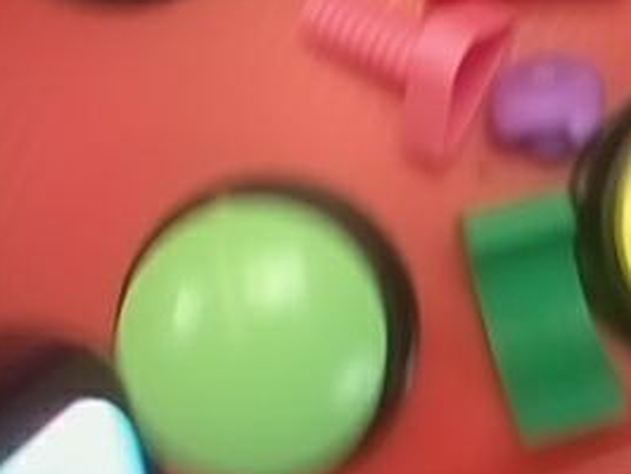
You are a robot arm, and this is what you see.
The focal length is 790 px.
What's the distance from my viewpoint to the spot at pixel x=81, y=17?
approx. 25.0 centimetres
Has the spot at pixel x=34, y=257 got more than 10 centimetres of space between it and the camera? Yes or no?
yes
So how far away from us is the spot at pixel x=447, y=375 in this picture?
approx. 23.4 centimetres
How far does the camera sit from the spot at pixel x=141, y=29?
approx. 24.7 centimetres
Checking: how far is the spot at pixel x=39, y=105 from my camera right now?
approx. 25.1 centimetres
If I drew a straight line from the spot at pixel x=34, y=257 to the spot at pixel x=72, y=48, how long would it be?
approx. 6.5 centimetres
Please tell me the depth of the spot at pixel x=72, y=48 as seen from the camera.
approx. 25.0 centimetres
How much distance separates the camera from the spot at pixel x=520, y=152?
approx. 23.0 centimetres
